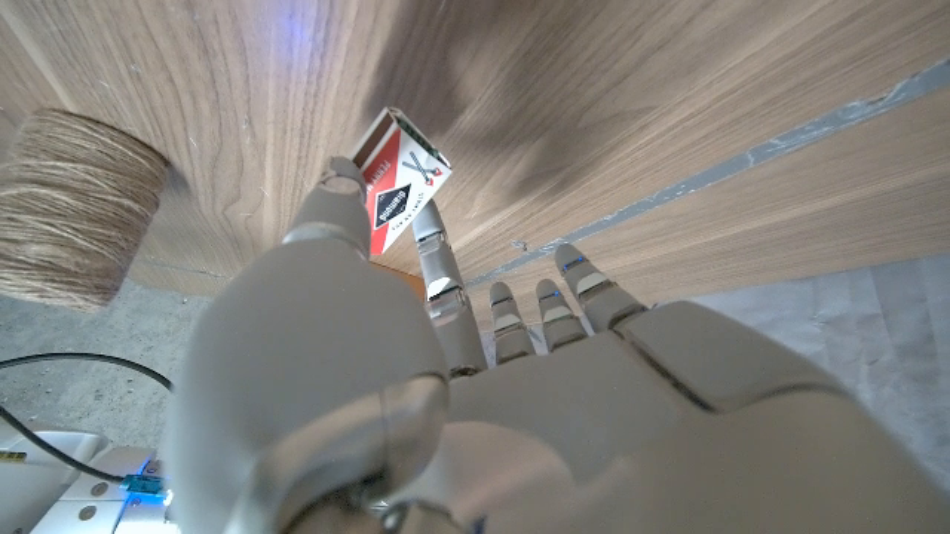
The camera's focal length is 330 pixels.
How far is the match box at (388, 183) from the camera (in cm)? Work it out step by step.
True size ~ 3.2 cm
Opposite edges: (355, 157), (419, 209)
Size in pixels = sqrt((419 - 355)**2 + (209 - 157)**2) = 82 px
Depth = focal length * true size / size in pixels = 330 * 3.2 / 82 = 12.9 cm
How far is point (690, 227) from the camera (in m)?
0.278
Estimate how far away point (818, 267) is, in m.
0.332
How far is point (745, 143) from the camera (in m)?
0.187
